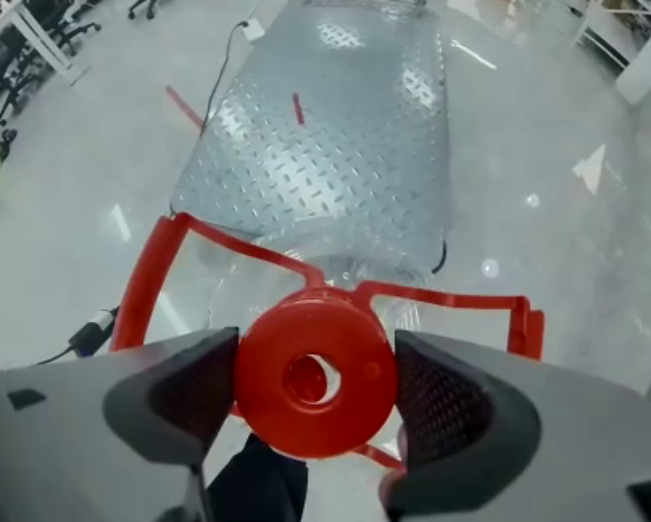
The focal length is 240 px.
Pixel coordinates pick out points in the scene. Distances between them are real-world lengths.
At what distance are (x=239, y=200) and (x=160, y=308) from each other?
477mm

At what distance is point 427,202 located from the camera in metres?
0.494

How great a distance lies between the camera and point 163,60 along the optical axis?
92.2cm

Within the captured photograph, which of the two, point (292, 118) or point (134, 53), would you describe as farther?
point (134, 53)

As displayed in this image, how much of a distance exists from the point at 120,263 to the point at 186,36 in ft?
4.472

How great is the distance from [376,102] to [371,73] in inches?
4.92

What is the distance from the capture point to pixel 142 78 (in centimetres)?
90.7

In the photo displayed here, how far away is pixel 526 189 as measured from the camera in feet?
2.235

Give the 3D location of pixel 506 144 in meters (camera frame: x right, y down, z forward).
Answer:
(0.674, -0.401, 0.713)

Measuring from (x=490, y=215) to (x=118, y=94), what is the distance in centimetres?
185.9

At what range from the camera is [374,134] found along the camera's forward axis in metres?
0.528

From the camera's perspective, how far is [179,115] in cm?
83.0

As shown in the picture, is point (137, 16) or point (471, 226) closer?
point (471, 226)

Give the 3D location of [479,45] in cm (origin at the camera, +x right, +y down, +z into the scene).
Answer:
(79.8, -103.9, 81.9)

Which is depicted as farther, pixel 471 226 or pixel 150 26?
pixel 150 26

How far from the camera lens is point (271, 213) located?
0.508 m

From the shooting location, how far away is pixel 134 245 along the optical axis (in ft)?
2.454

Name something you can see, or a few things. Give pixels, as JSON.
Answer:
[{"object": "red cap", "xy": [311, 374]}]
